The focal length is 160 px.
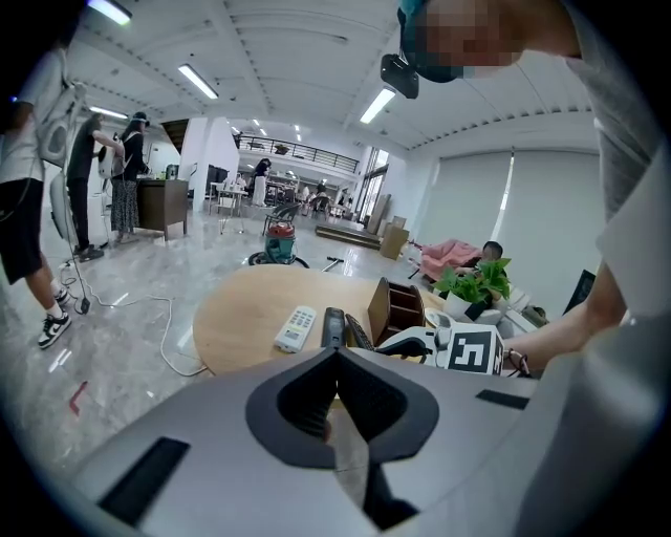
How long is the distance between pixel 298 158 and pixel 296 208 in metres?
3.153

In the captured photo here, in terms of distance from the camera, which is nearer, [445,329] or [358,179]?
[445,329]

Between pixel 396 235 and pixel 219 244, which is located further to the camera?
pixel 396 235

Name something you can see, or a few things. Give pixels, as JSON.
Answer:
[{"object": "counter", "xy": [163, 206]}]

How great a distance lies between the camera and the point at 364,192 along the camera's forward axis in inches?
181.98

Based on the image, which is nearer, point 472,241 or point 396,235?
point 472,241

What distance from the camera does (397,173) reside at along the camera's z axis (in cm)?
399.7

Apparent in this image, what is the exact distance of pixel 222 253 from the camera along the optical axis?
5.142 ft

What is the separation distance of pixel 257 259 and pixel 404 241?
302.8 centimetres

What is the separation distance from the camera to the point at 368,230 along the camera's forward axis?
4852mm

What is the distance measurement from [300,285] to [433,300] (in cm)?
62.5

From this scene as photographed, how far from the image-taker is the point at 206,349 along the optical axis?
21.6cm

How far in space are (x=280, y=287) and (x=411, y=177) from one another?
435.8 cm

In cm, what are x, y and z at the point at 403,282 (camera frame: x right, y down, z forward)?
(103.6, 17.9, 224.1)

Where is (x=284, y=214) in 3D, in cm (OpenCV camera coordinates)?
(-73.1, -84.1, 222.7)

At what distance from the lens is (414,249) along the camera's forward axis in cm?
292.5

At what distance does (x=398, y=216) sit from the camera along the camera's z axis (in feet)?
12.678

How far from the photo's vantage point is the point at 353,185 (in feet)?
15.391
